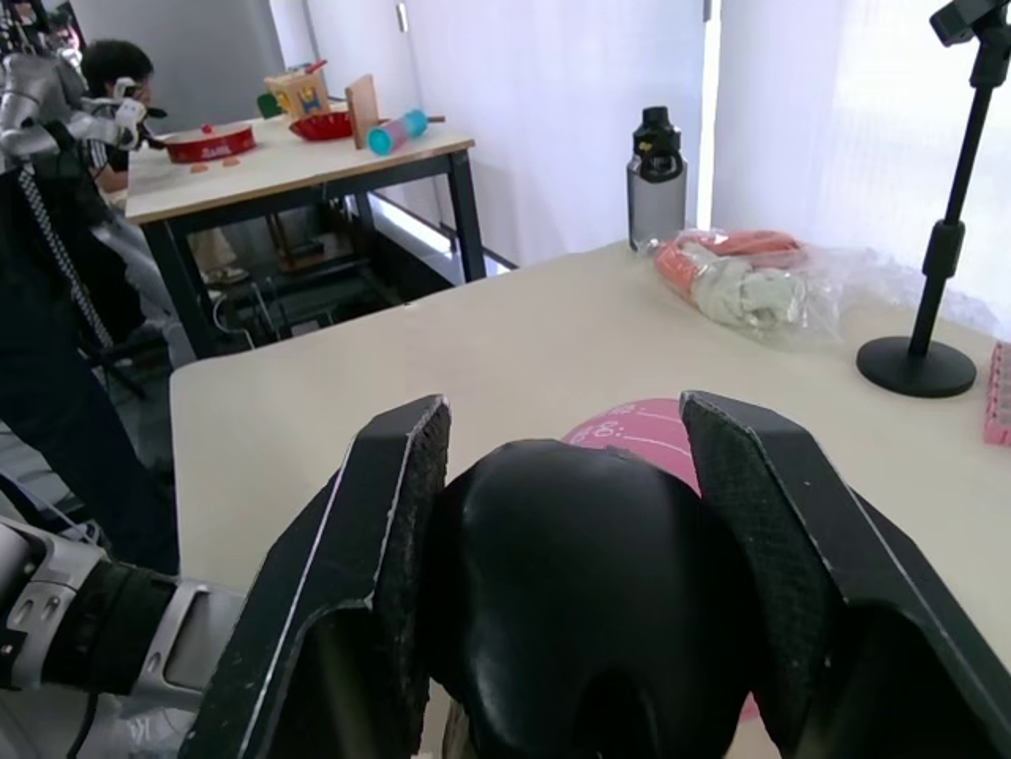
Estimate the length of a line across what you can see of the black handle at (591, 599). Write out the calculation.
Actual size ≈ 3.8 cm
Edges: (428, 599), (754, 599)
Apparent size = 754 − 428 = 326 px
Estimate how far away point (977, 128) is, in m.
0.497
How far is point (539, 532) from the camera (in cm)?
6.9
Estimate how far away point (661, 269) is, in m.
0.793
